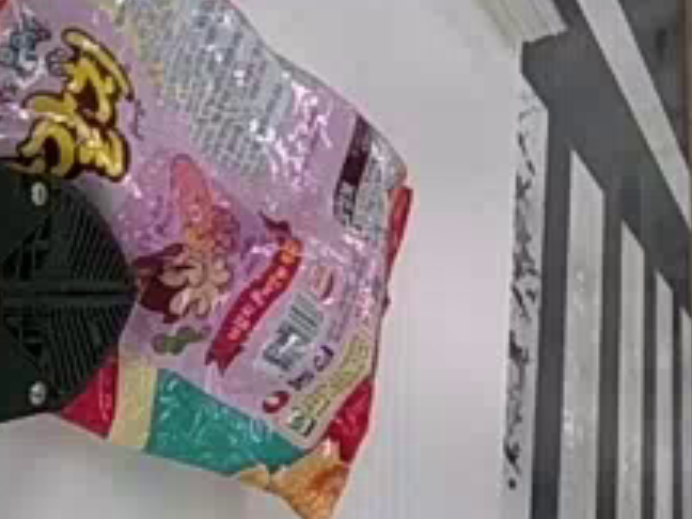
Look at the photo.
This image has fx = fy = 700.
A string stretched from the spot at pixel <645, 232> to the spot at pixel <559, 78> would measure 1.7 meters.
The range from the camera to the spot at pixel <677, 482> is 4.8 meters.
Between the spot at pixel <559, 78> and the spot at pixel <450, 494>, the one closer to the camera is the spot at pixel <450, 494>.
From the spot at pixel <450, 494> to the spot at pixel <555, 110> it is 3.0 meters.
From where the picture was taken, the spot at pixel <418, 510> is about 0.4 meters away.
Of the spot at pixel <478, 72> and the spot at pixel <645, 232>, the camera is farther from the spot at pixel <645, 232>.
